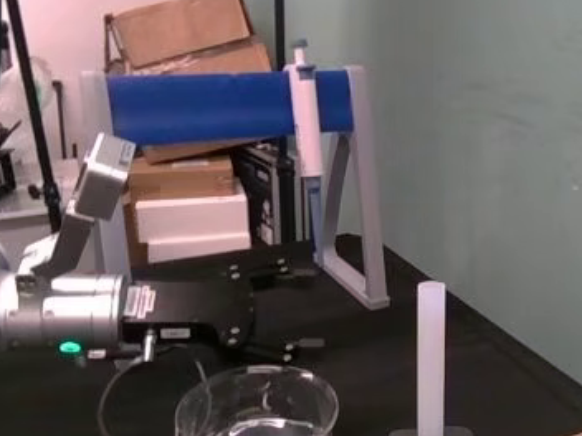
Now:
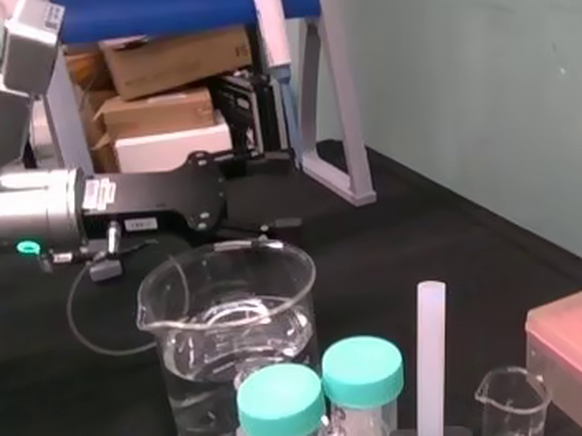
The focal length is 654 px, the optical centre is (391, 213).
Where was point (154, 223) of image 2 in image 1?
[187, 333]
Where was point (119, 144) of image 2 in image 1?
[139, 206]
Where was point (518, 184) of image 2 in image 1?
[525, 288]
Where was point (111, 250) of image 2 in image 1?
[146, 357]
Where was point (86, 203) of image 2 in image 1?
[127, 311]
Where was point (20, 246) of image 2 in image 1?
[63, 346]
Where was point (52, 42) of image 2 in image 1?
[122, 178]
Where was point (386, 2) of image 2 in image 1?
[410, 99]
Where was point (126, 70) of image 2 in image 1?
hidden
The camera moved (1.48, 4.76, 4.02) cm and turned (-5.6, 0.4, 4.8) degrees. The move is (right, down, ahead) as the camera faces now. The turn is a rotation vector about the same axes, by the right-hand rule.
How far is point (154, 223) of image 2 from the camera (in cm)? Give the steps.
Same point in image 1: (187, 333)
Lens distortion: small
Without the rotation = (187, 333) rotated by (5.6, -0.4, -4.8) degrees = (193, 285)
Shift in y = 285 - 223 = 62 px
Pixels from centre = 285 - 213 = 72 px
Depth = (focal length * move down - pixels from centre * move ahead) / shift = (654 * 4.76 - 72 * 4.02) / 62 = (3113.04 - 289.44) / 62 = 2823.6 / 62 = 45.5 cm
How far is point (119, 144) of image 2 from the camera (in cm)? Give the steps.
Same point in image 1: (139, 206)
Lens distortion: small
Without the rotation = (139, 206) rotated by (5.6, -0.4, -4.8) degrees = (130, 163)
Shift in y = 163 - 144 = 19 px
Pixels from centre = 163 - 213 = -50 px
Depth = (focal length * move down - pixels from centre * move ahead) / shift = (654 * 4.76 - (-50) * 4.02) / 19 = (3113.04 - (-201)) / 19 = 3314.04 / 19 = 174.4 cm
